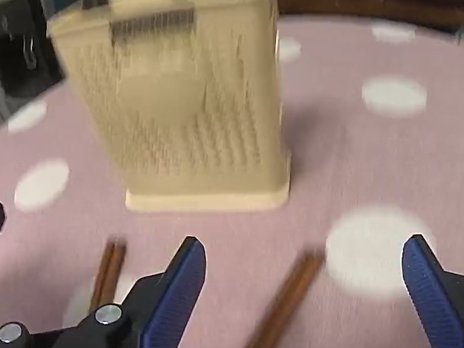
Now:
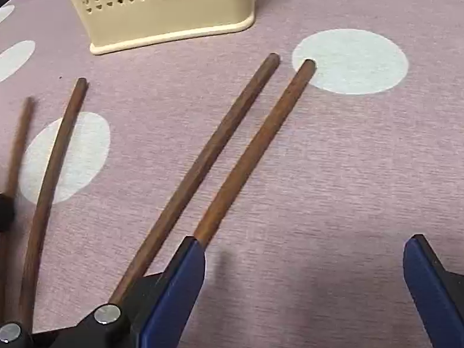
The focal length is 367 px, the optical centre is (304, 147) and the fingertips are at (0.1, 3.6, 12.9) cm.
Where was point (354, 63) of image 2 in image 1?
[383, 258]
